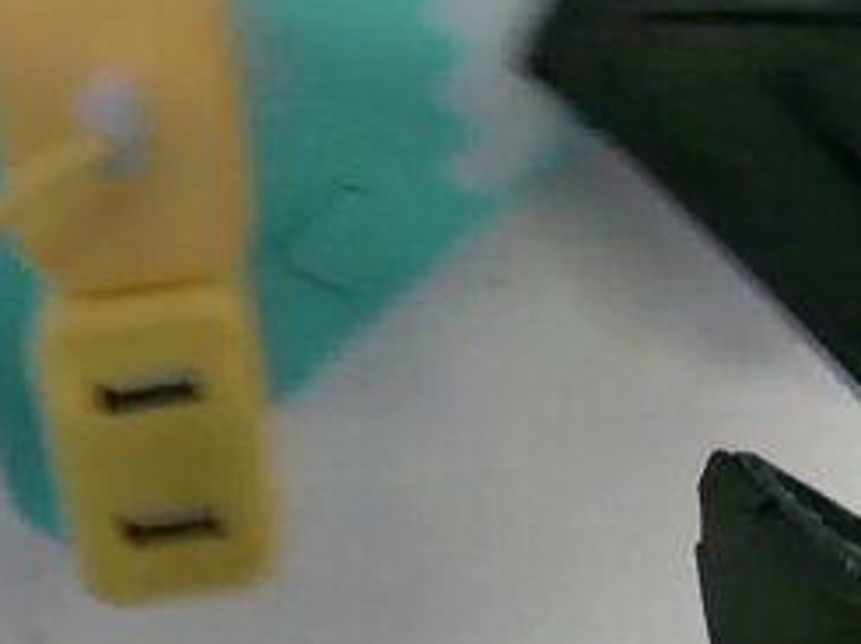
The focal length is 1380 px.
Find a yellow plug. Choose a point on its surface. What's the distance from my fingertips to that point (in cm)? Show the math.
Where the fingertips would meet: at (300, 473), depth ≈ 14.9 cm
Yellow plug: at (145, 379), depth ≈ 17.0 cm
Ahead = object depth − fingertip depth = 17.0 − 14.9 = 2.1 cm
Right of the fingertips ≈ -2.0 cm
Down from the fingertips ≈ -0.9 cm
Total distance = √(ahead² + right² + down²) = √(2.1² + (-2.0)² + (-0.9)²) = 3.0 cm
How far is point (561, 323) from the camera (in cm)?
27.9
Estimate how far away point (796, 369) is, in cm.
30.4
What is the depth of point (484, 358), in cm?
27.4
